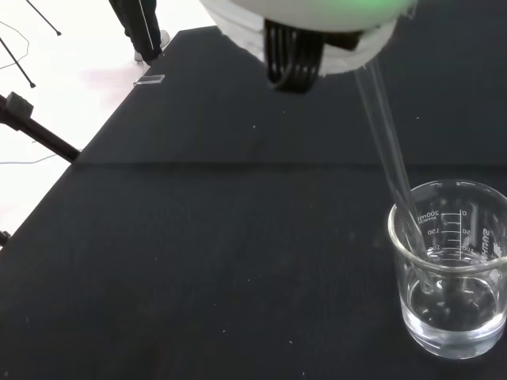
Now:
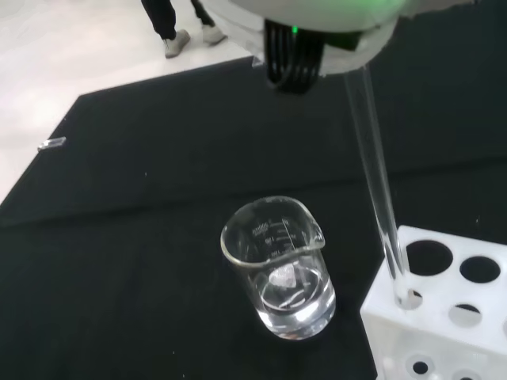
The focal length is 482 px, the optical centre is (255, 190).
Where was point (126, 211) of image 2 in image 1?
[231, 166]
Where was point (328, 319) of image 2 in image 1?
[494, 342]
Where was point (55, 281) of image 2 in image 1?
[151, 231]
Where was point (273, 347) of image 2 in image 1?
[418, 360]
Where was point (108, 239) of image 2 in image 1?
[212, 194]
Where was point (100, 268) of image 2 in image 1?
[202, 225]
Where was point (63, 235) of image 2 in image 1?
[161, 182]
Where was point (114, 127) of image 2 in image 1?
[218, 71]
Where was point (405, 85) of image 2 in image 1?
out of view
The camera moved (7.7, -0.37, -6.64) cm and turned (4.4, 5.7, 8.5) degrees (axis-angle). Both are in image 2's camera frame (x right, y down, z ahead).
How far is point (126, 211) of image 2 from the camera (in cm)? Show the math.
In image 1: (231, 166)
Lens distortion: small
With the camera's turn undone = (231, 166) rotated by (-4.4, -5.7, -8.5) degrees = (182, 210)
Shift in x = 182 - 126 = 56 px
Pixels from centre = 182 - 255 = -73 px
Depth = (focal length * move right - pixels from centre * move ahead) / shift = (482 * 7.7 - (-73) * (-6.64)) / 56 = (3711.4 - 484.72) / 56 = 3226.68 / 56 = 57.6 cm
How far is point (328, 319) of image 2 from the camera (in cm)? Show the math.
In image 1: (494, 342)
Lens distortion: small
With the camera's turn undone = (494, 342) rotated by (-4.4, -5.7, -8.5) degrees = (464, 343)
Shift in x = 464 - 328 = 136 px
Pixels from centre = 464 - 255 = 209 px
Depth = (focal length * move right - pixels from centre * move ahead) / shift = (482 * 7.7 - 209 * (-6.64)) / 136 = (3711.4 - (-1387.76)) / 136 = 5099.16 / 136 = 37.5 cm
